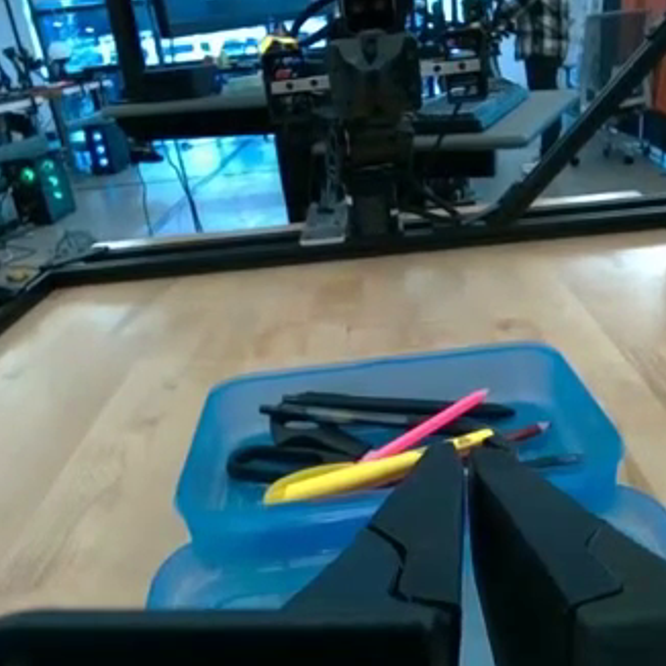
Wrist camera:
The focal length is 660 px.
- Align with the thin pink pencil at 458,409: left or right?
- right
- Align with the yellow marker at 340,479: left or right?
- left
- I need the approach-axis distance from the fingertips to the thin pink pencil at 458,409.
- approximately 264 mm
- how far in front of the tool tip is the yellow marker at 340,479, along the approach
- approximately 197 mm
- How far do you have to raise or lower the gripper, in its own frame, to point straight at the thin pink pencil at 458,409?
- down: 115 mm
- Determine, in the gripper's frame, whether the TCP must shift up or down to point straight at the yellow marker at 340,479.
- down
